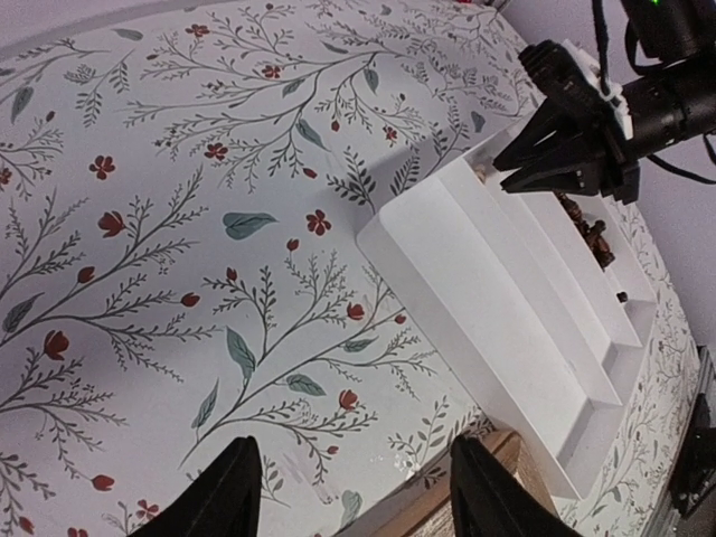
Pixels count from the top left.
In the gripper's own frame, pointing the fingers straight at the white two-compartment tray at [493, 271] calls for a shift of 11 cm right and 4 cm down.
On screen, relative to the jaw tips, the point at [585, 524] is lower.
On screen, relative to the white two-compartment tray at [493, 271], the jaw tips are lower.
